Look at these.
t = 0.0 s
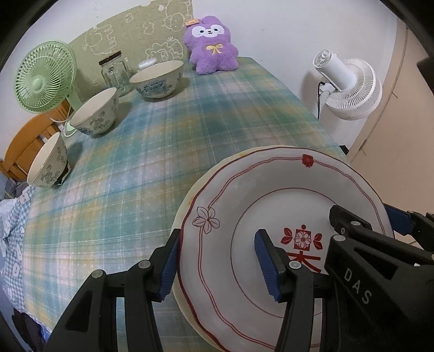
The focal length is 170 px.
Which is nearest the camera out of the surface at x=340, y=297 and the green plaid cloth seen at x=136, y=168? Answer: The surface at x=340, y=297 is nearer.
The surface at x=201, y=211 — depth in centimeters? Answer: I'd estimate 11.8 cm.
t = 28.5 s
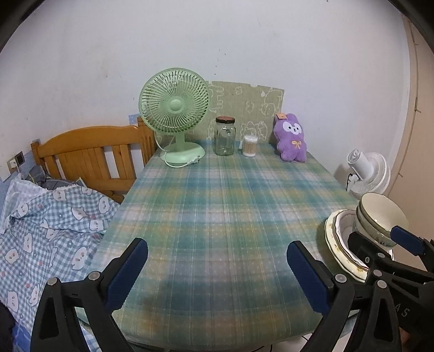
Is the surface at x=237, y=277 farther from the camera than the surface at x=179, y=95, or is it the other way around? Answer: The surface at x=179, y=95 is more distant.
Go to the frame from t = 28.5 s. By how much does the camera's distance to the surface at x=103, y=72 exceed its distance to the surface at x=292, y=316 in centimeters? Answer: It's 37.7 cm farther away.
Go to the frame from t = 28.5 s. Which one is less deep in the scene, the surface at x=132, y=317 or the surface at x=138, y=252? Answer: The surface at x=138, y=252, it seems.
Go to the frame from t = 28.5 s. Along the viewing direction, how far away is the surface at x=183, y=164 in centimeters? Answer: Approximately 57.9 cm.
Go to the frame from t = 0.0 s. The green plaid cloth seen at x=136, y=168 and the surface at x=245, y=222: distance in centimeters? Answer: It's about 17.7 cm.
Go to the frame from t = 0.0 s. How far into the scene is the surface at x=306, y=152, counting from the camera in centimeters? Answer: 13.7 cm or so.
